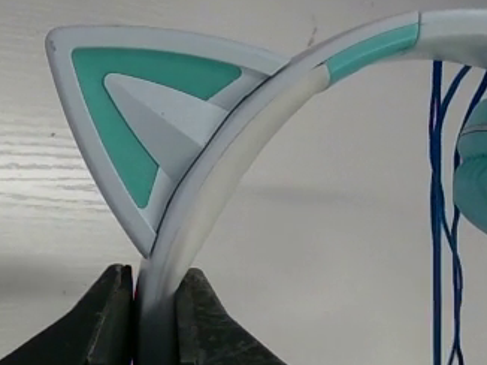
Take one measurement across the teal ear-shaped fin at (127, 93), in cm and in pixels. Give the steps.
Actual size ≈ 3.7 cm
Opposite edges: (47, 36), (203, 148)
Size in pixels = √((203 - 47)² + (148 - 36)²) = 192 px
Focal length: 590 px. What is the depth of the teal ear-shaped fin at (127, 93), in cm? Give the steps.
Distance = focal length · actual size / size in pixels = 590 · 3.7 / 192 = 11.4 cm
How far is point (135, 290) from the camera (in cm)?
12.6
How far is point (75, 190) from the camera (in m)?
0.324
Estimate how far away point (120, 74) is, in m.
0.115
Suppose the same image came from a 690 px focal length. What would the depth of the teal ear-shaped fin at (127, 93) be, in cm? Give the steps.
Distance = focal length · actual size / size in pixels = 690 · 3.7 / 192 = 13.3 cm
